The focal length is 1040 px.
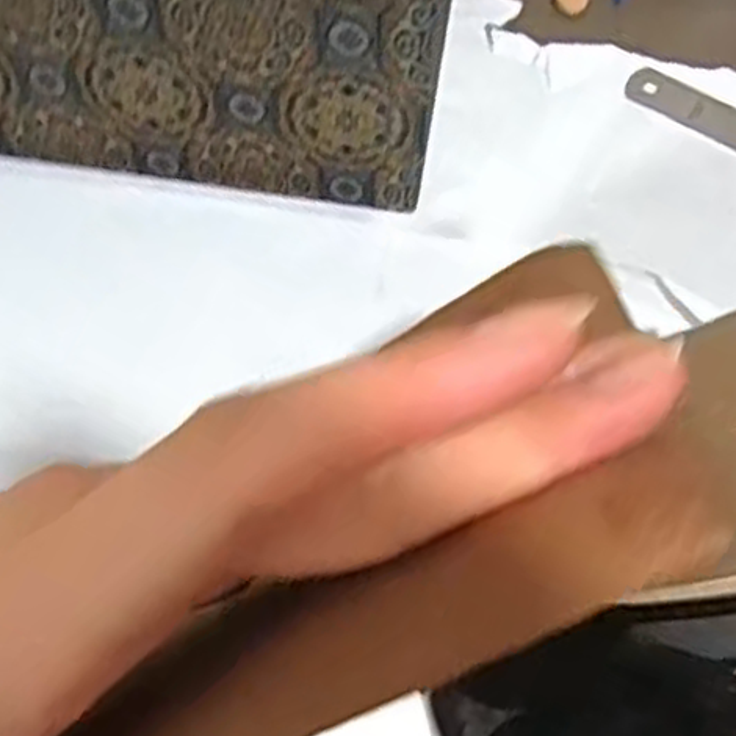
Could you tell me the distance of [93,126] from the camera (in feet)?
1.707

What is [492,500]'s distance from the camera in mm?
156

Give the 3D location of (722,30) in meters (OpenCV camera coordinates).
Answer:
(0.207, -0.193, 0.624)

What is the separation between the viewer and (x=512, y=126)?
1.885 ft

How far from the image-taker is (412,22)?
441 mm

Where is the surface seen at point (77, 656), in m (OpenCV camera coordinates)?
(-0.038, 0.038, 0.134)

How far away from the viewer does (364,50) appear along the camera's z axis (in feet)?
1.499

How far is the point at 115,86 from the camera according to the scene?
0.496 m

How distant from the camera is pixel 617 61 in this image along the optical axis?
0.600 m

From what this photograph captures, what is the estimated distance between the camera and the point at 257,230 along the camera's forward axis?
56.4 centimetres

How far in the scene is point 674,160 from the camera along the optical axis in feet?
1.859

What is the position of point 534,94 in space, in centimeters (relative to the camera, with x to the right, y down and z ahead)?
(9.2, -14.6, 58.3)
